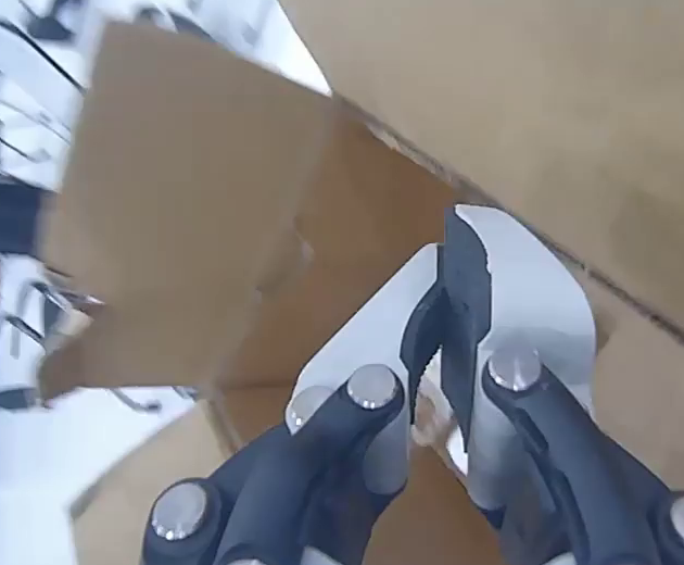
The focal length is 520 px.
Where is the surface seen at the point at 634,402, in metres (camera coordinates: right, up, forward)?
(0.177, -0.076, 0.297)

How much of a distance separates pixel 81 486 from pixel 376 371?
336.7cm

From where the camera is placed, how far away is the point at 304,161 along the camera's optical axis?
1.032 feet

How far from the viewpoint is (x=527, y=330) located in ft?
0.298

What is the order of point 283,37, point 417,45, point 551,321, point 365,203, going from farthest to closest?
point 283,37, point 365,203, point 417,45, point 551,321

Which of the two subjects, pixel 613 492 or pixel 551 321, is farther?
pixel 551 321

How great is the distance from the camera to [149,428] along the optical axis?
242.4 centimetres

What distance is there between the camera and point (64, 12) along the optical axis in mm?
3829

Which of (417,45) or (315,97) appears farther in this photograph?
(315,97)

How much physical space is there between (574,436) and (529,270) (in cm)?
3.6

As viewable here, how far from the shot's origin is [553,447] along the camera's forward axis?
0.235ft

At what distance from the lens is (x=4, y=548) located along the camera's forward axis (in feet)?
13.136

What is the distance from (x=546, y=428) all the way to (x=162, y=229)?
0.275 metres

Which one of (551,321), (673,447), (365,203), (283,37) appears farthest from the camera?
(283,37)

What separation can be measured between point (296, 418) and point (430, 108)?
14.4 cm

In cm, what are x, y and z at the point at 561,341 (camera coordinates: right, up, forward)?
(3.9, -1.1, 8.9)

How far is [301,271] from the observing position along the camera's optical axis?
361mm

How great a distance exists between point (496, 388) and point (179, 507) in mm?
48

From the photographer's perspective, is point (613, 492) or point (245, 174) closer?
point (613, 492)

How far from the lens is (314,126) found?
305 mm

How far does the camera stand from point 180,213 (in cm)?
31.0

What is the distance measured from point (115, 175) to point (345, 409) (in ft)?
0.807

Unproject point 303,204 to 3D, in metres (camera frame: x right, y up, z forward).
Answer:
(-0.025, 0.048, 0.331)
